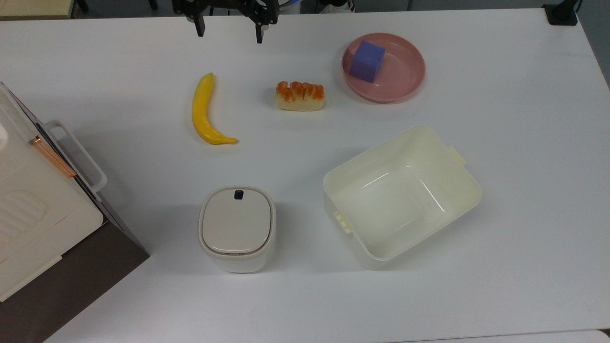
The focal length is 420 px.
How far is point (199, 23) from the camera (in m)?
0.63
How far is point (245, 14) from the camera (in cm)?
59.5
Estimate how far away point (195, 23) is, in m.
0.63
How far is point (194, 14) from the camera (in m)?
0.61
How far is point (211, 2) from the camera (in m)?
0.58
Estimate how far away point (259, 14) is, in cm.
61.5
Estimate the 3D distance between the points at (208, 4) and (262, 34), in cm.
9.1
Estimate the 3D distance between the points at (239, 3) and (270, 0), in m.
0.04
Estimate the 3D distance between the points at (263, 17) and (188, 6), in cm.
10.9
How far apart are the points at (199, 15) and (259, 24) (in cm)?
9.4
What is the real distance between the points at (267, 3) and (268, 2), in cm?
0.2
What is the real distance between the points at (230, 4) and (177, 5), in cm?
7.8
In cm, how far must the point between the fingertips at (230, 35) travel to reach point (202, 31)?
4.2
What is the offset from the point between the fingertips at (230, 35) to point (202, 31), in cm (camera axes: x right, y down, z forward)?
-4.2, -0.3, -0.8
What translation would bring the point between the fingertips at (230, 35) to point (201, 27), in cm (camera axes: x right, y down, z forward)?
-4.1, -0.6, -1.4
